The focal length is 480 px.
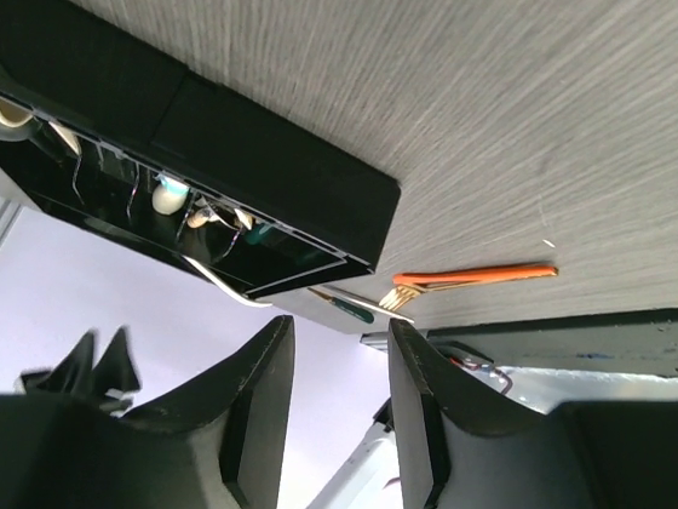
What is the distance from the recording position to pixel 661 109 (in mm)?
147

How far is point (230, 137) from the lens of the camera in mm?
225

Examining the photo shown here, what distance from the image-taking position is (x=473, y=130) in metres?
0.19

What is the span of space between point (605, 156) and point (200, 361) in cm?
86.5

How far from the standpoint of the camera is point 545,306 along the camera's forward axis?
361 mm

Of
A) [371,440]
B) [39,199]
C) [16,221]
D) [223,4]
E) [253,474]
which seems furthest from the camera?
[16,221]

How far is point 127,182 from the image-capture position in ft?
1.36

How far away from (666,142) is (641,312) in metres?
0.19

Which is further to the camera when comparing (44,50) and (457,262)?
(457,262)

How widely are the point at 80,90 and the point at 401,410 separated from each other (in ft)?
0.61

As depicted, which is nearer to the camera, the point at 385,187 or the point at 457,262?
the point at 385,187

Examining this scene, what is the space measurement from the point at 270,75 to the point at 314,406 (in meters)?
0.85

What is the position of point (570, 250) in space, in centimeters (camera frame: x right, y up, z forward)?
(12.8, 0.2, 25.9)

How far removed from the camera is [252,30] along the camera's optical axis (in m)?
0.18

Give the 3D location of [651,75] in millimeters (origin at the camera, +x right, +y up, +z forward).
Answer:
(91, 52, 137)

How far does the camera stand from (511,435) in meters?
0.04

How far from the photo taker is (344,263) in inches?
10.25

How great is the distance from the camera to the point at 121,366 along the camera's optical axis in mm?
541

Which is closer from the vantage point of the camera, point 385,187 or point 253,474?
point 253,474

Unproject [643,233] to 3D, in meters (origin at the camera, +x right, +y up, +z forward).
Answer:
(0.142, 0.010, 0.216)

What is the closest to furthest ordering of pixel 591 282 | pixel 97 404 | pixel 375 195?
pixel 375 195, pixel 591 282, pixel 97 404

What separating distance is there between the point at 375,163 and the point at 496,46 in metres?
0.10
